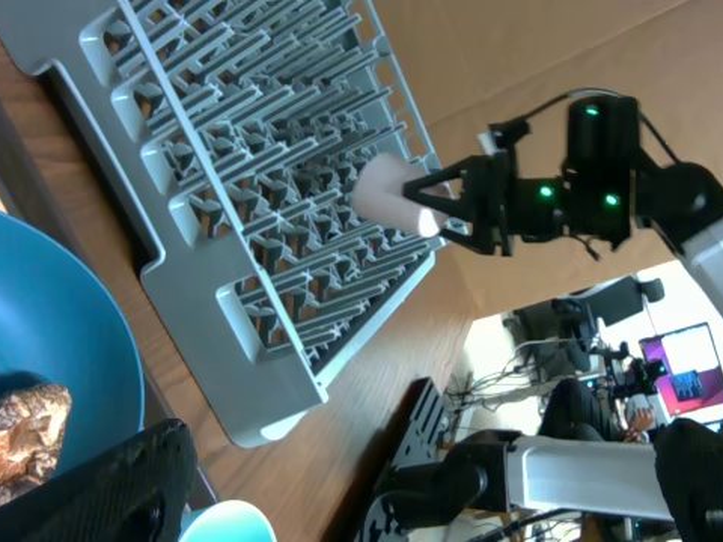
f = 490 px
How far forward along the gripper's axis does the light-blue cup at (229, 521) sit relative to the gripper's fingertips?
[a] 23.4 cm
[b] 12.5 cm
b
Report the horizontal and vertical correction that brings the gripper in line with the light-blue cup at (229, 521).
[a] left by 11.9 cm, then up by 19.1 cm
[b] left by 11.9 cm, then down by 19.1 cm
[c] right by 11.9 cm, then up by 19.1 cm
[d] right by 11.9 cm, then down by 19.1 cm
b
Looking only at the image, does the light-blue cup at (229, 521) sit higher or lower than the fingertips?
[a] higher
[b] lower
b
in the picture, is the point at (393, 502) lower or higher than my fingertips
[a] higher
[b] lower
b
